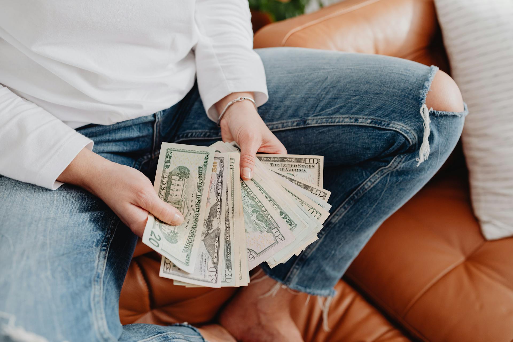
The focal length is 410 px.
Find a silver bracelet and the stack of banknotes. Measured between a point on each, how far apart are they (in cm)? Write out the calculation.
Silver bracelet: pixel (232, 103), depth ≈ 53.6 cm
Stack of banknotes: pixel (233, 212), depth ≈ 49.0 cm
Gap in the image plane ≈ 13.7 cm
Depth gap = 53.6 - 49.0 = 4.6 cm
Total distance = sqrt(gap in the image plane^2 + depth gap^2) = sqrt(13.7^2 + 4.6^2) = 14.5 cm
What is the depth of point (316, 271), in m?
0.62
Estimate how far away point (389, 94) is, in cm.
50.9
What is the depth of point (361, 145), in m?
0.52
